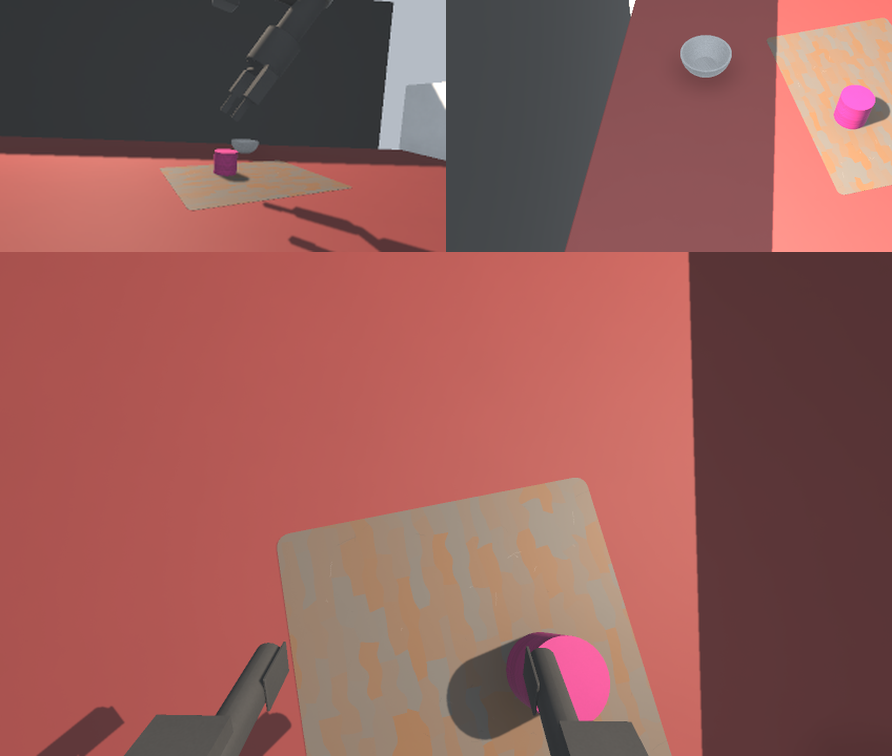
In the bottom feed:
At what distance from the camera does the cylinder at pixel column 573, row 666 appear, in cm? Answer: Maybe 23.5 cm.
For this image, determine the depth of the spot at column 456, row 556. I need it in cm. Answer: Looks like 28.7 cm.
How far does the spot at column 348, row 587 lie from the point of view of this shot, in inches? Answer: Roughly 10.8 in.
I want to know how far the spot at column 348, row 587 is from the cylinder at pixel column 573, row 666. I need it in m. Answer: approx 0.141 m
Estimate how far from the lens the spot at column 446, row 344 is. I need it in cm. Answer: 32.6 cm.
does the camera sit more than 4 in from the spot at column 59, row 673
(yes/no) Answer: yes
